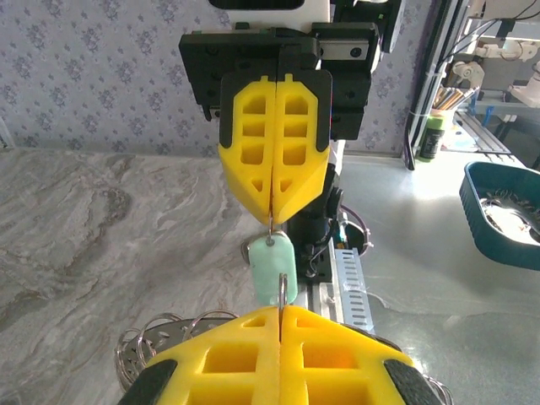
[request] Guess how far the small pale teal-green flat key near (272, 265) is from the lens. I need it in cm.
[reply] roughly 15.2 cm
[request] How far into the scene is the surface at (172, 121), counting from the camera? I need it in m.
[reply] roughly 0.800 m
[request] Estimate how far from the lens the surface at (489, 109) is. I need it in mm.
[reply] roughly 1018 mm
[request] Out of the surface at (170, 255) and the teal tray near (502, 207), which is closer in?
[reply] the surface at (170, 255)
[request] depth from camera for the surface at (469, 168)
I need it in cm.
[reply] roughly 65.0 cm
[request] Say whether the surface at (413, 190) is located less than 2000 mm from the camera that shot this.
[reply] yes
